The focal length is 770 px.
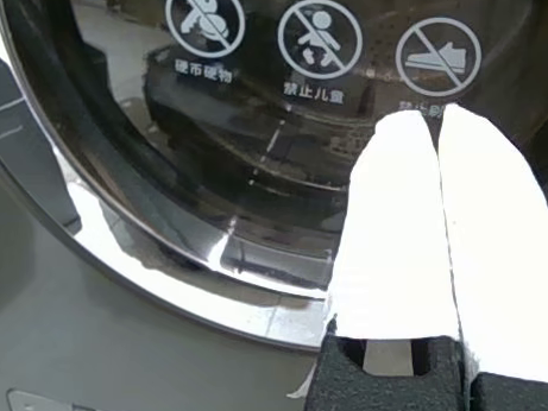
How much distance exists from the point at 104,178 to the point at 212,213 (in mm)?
81

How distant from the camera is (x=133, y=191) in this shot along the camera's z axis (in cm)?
58.0

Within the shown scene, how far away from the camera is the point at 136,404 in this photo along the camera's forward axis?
0.747 meters

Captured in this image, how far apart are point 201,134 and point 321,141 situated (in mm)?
85

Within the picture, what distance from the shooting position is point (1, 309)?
0.717 meters

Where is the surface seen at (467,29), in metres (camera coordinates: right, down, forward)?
(0.120, -0.110, 0.462)

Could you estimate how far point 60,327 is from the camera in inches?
27.83

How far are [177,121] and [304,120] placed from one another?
0.090m

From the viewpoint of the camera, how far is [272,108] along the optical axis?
522 millimetres

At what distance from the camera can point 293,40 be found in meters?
0.490

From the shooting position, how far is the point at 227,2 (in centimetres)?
48.6

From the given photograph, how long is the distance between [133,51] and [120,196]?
11.3 cm

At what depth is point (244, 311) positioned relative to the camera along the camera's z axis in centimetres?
62.1

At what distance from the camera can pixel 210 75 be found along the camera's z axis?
518 millimetres

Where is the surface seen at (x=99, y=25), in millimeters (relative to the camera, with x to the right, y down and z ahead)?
(-112, -118, 515)

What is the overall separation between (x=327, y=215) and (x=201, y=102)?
0.120 m

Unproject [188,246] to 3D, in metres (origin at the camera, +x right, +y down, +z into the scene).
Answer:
(-0.062, 0.030, 0.591)

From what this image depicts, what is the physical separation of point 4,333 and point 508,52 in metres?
0.515
